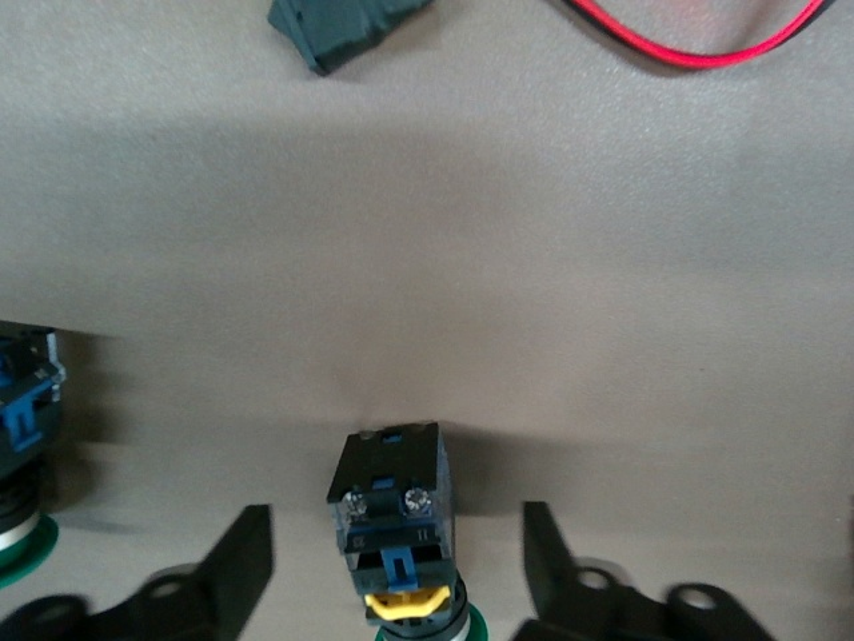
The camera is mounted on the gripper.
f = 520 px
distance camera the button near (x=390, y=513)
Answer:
137mm.
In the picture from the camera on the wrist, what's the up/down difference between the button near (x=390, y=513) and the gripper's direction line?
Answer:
15mm up.
